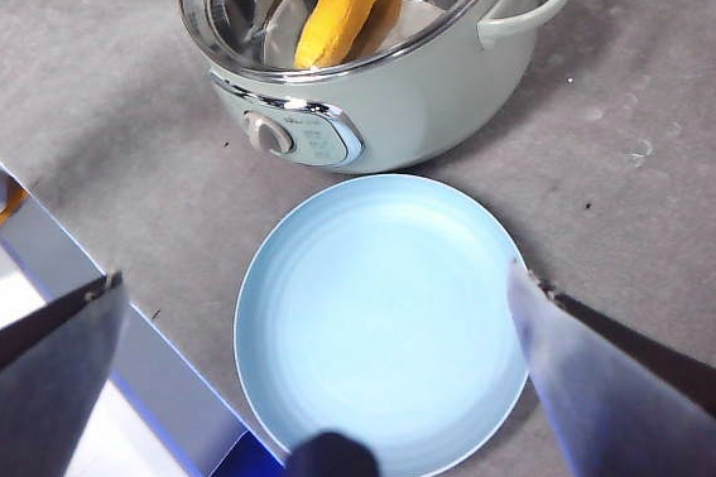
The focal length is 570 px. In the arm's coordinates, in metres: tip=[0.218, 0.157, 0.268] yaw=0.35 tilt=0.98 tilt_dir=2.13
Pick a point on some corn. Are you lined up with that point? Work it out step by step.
Corn: pixel (342, 0)
Spot straight below the gripper: (441, 446)
Gap right in the image ≈ -0.030 m
Gap up in the image ≈ 0.288 m
Image right, in the arm's axes = (cos(yaw), sin(yaw)) = (cos(0.35), sin(0.35)) = (0.939, 0.343)
Image up, in the arm's axes = (-sin(yaw), cos(yaw)) = (-0.343, 0.939)
Move = gap right × image right + gap up × image up = -0.030 × (0.939, 0.343) + 0.288 × (-0.343, 0.939) = (-0.127, 0.260) m
Goal = tip + move = (0.218, 0.157) + (-0.127, 0.260) = (0.091, 0.417) m
Length of the move = √((-0.127)² + 0.260²) = 0.289 m
Lined up (within 0.02 m)? 0.289 ≥ 0.02, so no
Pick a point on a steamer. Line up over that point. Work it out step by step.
Steamer: pixel (412, 90)
Spot straight below the gripper: (441, 446)
Gap right in the image ≈ 0.014 m, ignoring height (the point only appears left of the landing spot because of the viewpoint)
Gap up in the image ≈ 0.184 m
Image right, in the arm's axes = (cos(yaw), sin(yaw)) = (cos(0.35), sin(0.35)) = (0.939, 0.343)
Image up, in the arm's axes = (-sin(yaw), cos(yaw)) = (-0.343, 0.939)
Move = gap right × image right + gap up × image up = 0.014 × (0.939, 0.343) + 0.184 × (-0.343, 0.939) = (-0.050, 0.178) m
Goal = tip + move = (0.218, 0.157) + (-0.050, 0.178) = (0.168, 0.335) m
Length of the move = √((-0.050)² + 0.178²) = 0.185 m
Lined up before moving (within 0.02 m)? 0.185 ≥ 0.02, so no
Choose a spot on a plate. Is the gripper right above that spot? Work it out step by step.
Plate: pixel (381, 317)
Spot straight below the gripper: (441, 446)
Gap right in the image ≈ -0.032 m
Gap up in the image ≈ 0.082 m
Image right, in the arm's axes = (cos(yaw), sin(yaw)) = (cos(0.35), sin(0.35)) = (0.939, 0.343)
Image up, in the arm's axes = (-sin(yaw), cos(yaw)) = (-0.343, 0.939)
Move = gap right × image right + gap up × image up = -0.032 × (0.939, 0.343) + 0.082 × (-0.343, 0.939) = (-0.058, 0.066) m
Goal = tip + move = (0.218, 0.157) + (-0.058, 0.066) = (0.160, 0.223) m
Length of the move = √((-0.058)² + 0.066²) = 0.088 m
Lined up (within 0.02 m)? 0.088 ≥ 0.02, so no
